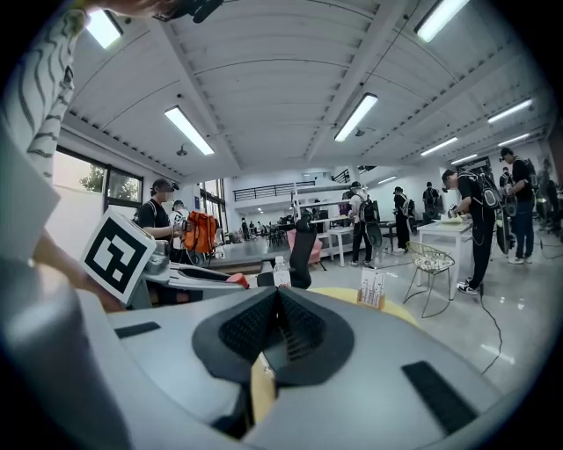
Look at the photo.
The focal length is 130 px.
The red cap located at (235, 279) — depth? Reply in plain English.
Its depth is about 0.18 m.

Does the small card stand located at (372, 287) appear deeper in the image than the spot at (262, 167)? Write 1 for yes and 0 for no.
0

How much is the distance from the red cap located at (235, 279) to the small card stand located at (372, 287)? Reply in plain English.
That's roughly 0.49 m.

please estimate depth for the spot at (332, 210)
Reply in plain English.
Somewhere near 4.58 m.

